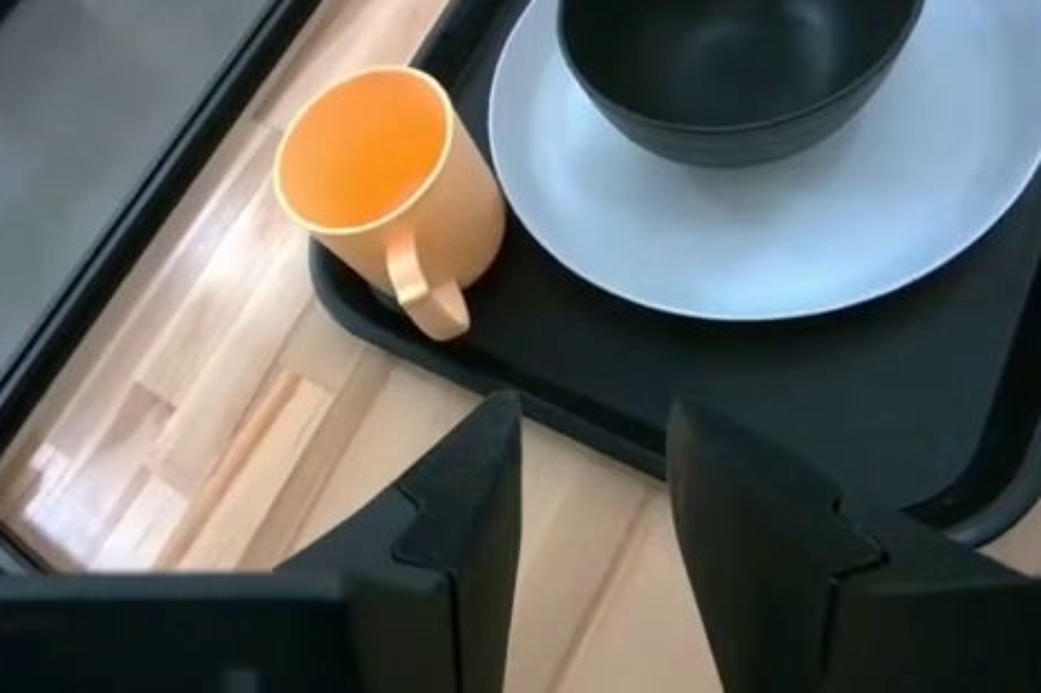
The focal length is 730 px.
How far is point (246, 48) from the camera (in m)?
0.48
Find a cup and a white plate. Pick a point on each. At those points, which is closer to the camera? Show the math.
Cup: at (385, 186), depth ~ 36.8 cm
White plate: at (782, 238), depth ~ 33.0 cm
Compare the depths: 33.0 < 36.8
Closer: white plate
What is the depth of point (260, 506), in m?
0.36
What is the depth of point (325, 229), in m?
0.30
